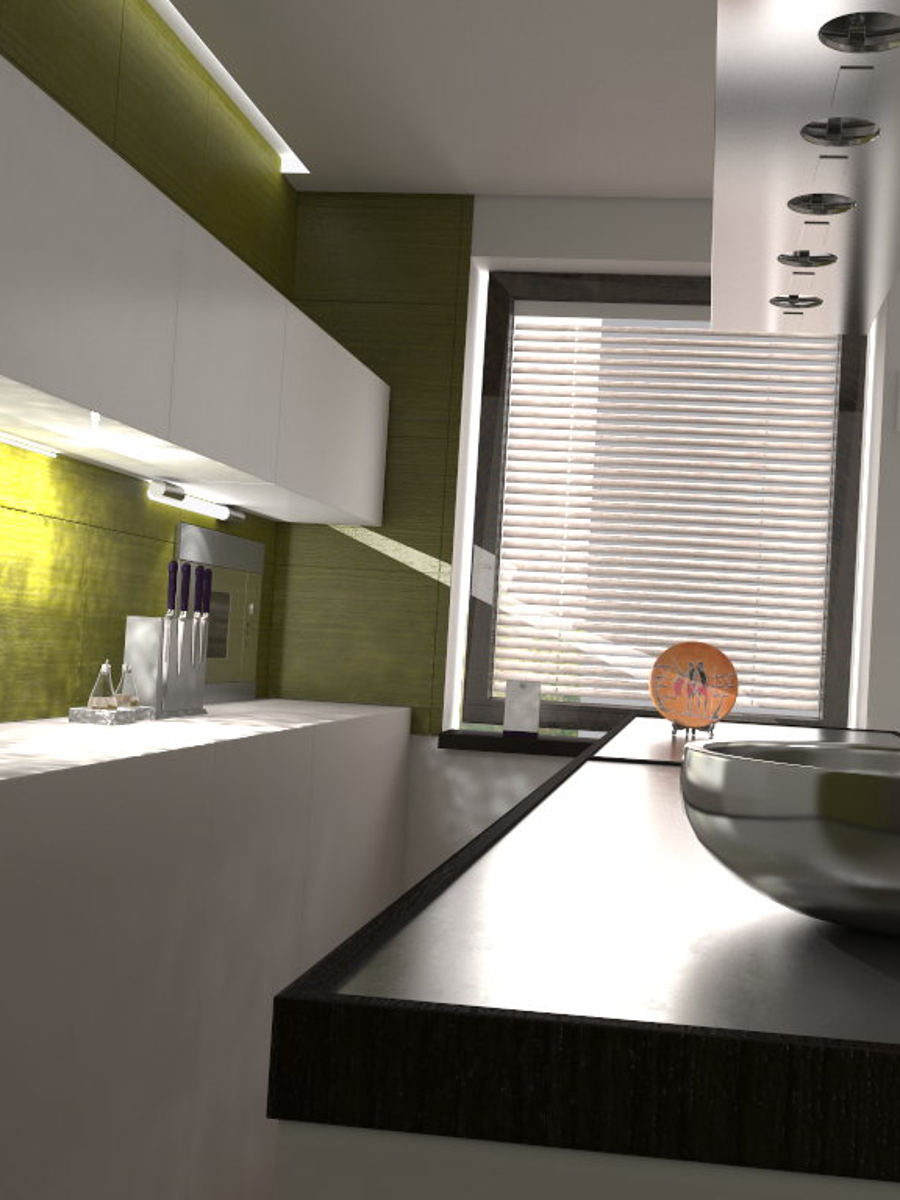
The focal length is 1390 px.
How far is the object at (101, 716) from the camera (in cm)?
284.3
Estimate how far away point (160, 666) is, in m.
3.13
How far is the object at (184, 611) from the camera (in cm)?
315.9
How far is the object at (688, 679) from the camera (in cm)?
284.5
